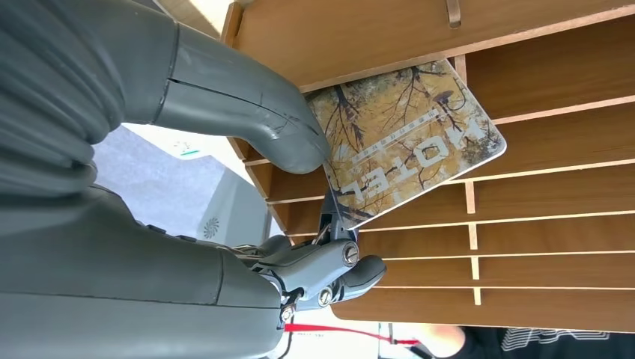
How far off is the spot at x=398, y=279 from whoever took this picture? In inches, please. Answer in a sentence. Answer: In this image, the depth of the spot at x=398, y=279 is roughly 8.3 inches.
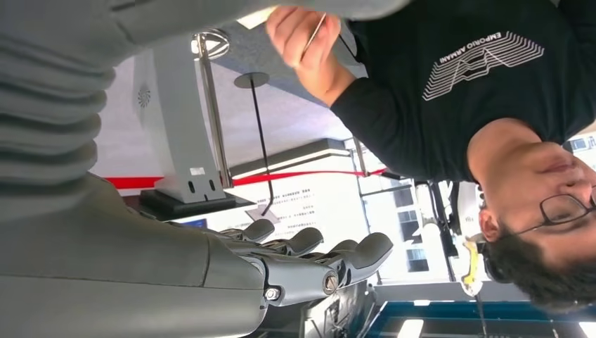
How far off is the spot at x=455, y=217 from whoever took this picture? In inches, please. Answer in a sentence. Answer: In this image, the depth of the spot at x=455, y=217 is roughly 62.9 inches.
